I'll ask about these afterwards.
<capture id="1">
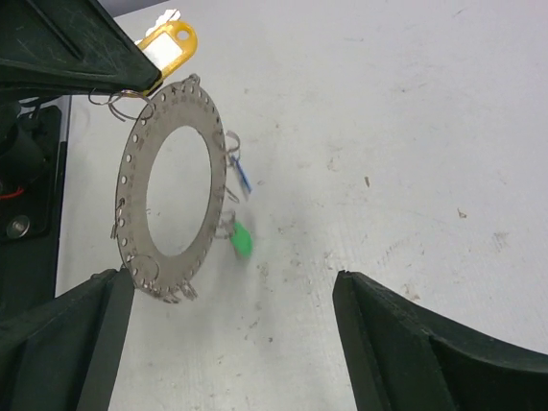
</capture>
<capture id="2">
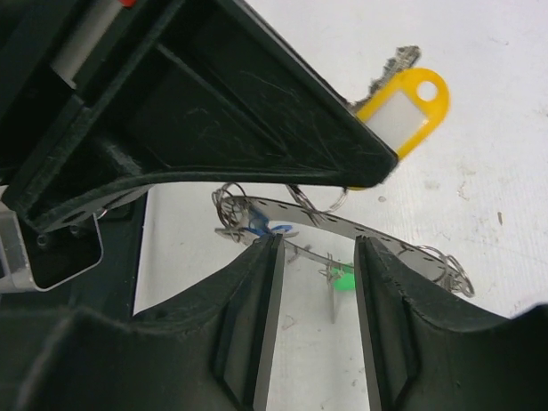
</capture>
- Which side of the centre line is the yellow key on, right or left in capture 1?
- left
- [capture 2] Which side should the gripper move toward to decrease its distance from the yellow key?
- right
